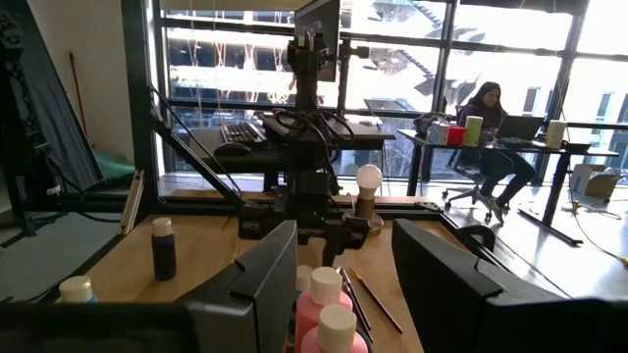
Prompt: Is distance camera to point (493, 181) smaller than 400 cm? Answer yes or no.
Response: yes

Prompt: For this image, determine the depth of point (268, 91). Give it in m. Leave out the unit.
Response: 3.647

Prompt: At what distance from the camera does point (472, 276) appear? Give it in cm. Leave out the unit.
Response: 6.6

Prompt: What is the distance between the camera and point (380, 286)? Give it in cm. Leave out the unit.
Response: 53.9

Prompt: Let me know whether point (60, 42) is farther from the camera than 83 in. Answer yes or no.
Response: yes

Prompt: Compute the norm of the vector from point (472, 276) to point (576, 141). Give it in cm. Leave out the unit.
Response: 337.4

